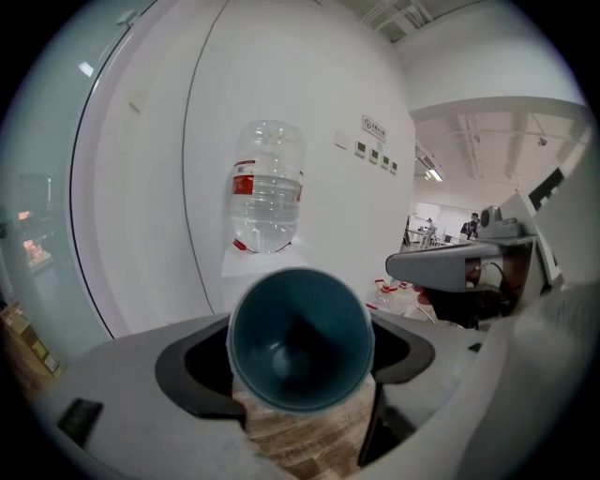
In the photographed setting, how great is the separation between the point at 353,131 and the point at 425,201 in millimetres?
6325

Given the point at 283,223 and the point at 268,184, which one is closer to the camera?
the point at 268,184

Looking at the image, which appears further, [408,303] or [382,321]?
[408,303]

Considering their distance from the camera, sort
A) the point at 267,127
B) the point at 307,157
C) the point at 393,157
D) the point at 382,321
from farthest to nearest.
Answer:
1. the point at 393,157
2. the point at 307,157
3. the point at 267,127
4. the point at 382,321

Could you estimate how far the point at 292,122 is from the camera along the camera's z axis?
22.96 inches

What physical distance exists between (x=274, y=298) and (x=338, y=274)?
0.965 meters

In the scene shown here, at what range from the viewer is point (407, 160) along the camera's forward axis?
105.6 cm

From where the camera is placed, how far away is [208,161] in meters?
0.482

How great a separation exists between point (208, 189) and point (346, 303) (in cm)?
65.2

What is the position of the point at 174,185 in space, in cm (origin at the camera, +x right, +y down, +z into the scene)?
(-52.0, -22.5, 44.3)

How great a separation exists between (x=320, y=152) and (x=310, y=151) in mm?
58

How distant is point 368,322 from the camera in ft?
0.217

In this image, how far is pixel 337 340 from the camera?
0.091m

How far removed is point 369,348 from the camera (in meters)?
0.061

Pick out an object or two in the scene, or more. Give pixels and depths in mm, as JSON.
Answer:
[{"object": "dark teal cup", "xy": [298, 338], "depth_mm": 110}]

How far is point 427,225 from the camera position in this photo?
4.740 metres

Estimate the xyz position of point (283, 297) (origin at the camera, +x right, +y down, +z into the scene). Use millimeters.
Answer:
(-13, 41, 96)

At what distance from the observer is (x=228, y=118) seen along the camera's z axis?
0.458 m
